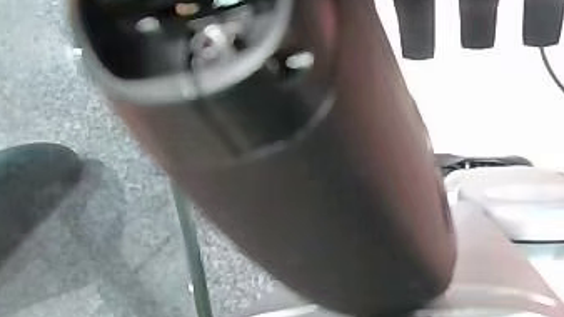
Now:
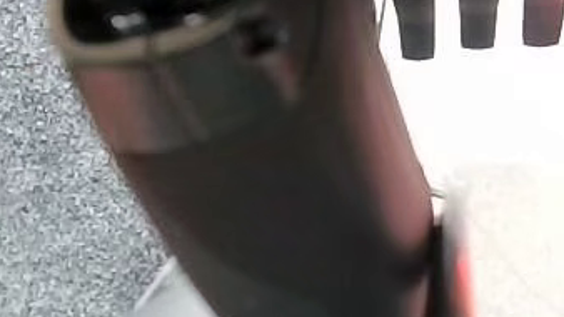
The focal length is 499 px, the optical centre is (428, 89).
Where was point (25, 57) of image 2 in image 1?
hidden
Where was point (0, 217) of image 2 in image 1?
hidden
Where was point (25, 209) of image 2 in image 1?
hidden
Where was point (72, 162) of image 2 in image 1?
hidden
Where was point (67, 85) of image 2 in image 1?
hidden
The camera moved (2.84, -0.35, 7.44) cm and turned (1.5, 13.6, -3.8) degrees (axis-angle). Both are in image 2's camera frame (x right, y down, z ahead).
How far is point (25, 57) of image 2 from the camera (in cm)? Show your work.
Match in image 1: hidden, so can't triangulate
Depth ~ 51.3 cm
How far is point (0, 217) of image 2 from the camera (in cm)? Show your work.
Match in image 1: hidden, so can't triangulate
Depth ~ 49.1 cm
